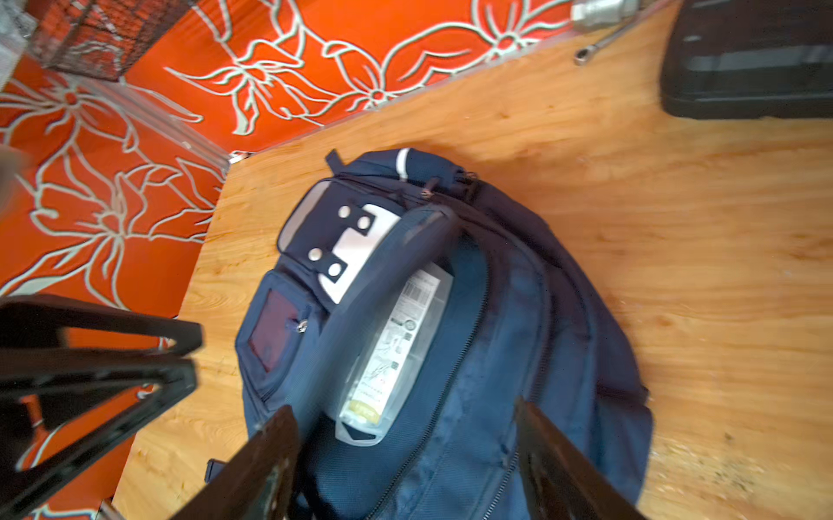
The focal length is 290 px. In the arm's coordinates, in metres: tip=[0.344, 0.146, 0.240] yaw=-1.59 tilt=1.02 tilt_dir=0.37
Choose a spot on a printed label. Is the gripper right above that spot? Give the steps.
Printed label: pixel (399, 342)
Spot straight below the gripper: (500, 405)
Error right in the picture ≈ -0.069 m
Error up in the picture ≈ 0.041 m
Picture right, in the arm's axes = (cos(yaw), sin(yaw)) = (cos(-1.59), sin(-1.59)) = (-0.019, -1.000)
Picture up, in the arm's axes = (-sin(yaw), cos(yaw)) = (1.000, -0.019)
Move = error right × picture right + error up × picture up = -0.069 × (-0.019, -1.000) + 0.041 × (1.000, -0.019) = (0.042, 0.068) m
New position = tip + move = (0.344, 0.146) + (0.042, 0.068) = (0.386, 0.214) m
Distance to move = √(0.042² + 0.068²) = 0.080 m
Lined up (within 0.02 m)? 0.080 ≥ 0.02, so no
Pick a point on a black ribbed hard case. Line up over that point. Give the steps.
Black ribbed hard case: pixel (749, 59)
Spot straight below the gripper: (500, 405)
Error right in the picture ≈ 0.203 m
Error up in the picture ≈ 0.215 m
Picture right, in the arm's axes = (cos(yaw), sin(yaw)) = (cos(-1.59), sin(-1.59)) = (-0.019, -1.000)
Picture up, in the arm's axes = (-sin(yaw), cos(yaw)) = (1.000, -0.019)
Move = error right × picture right + error up × picture up = 0.203 × (-0.019, -1.000) + 0.215 × (1.000, -0.019) = (0.211, -0.207) m
New position = tip + move = (0.344, 0.146) + (0.211, -0.207) = (0.555, -0.061) m
Distance to move = √(0.211² + (-0.207)²) = 0.296 m
Already lined up (within 0.02 m)? 0.296 ≥ 0.02, so no
